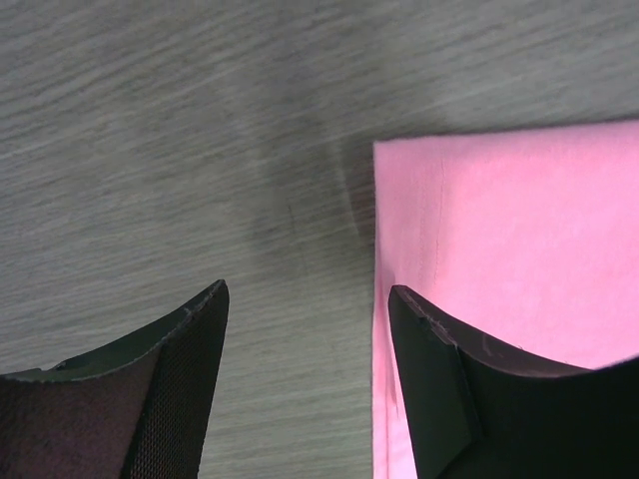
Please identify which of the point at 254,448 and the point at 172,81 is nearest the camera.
That would be the point at 172,81.
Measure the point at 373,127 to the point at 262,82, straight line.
I get 5cm.
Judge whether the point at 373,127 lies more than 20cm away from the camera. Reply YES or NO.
NO
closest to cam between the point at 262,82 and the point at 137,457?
Pretty sure it's the point at 137,457.
